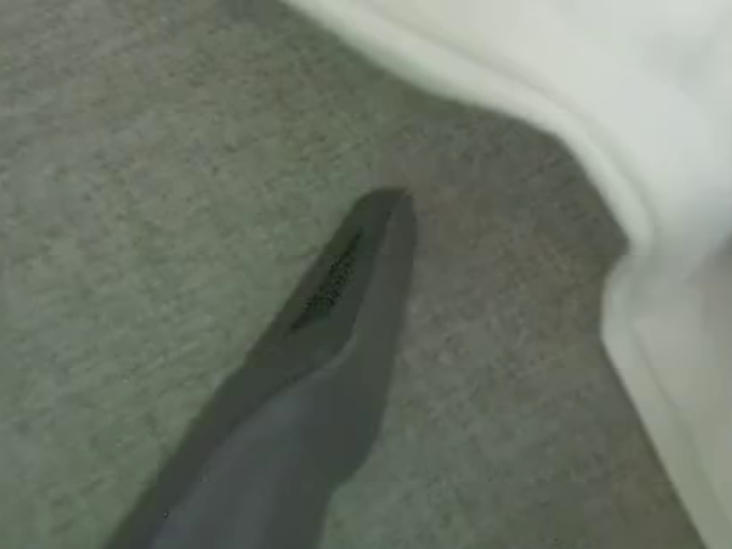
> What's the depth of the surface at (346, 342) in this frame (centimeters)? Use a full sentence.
The surface at (346, 342) is at a depth of 8.8 centimeters.
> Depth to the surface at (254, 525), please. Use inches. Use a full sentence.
The z-distance from the camera to the surface at (254, 525) is 2.9 inches.
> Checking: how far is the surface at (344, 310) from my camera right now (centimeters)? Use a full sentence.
The range from the camera to the surface at (344, 310) is 9.2 centimeters.
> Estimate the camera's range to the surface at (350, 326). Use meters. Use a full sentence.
The camera is separated from the surface at (350, 326) by 0.090 meters.
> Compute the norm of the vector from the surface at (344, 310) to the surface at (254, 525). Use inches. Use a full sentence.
The segment joining the surface at (344, 310) and the surface at (254, 525) has a length of 1.0 inches.
